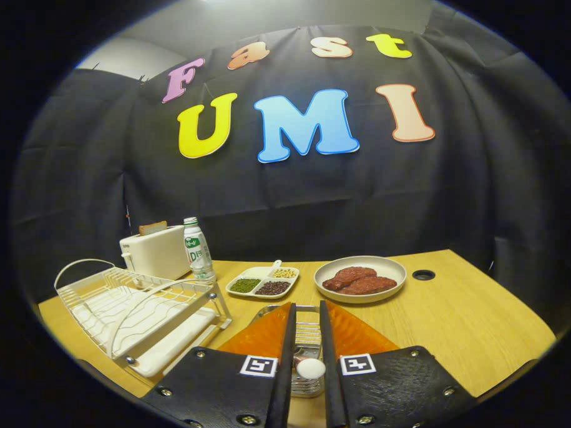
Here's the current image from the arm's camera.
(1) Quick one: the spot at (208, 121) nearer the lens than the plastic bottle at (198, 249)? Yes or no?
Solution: No
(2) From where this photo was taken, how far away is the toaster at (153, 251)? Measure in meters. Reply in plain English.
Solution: I'd estimate 0.452 meters.
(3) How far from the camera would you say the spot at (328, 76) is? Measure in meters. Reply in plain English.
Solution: Approximately 0.611 meters.
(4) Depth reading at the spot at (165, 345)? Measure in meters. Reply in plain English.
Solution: Maybe 0.200 meters.
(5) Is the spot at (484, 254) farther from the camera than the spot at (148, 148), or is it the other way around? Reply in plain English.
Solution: the spot at (148, 148)
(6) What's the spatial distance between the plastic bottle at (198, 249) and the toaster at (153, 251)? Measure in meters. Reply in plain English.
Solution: Just about 0.132 meters.
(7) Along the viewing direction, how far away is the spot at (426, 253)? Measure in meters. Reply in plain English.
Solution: 0.503 meters or so.
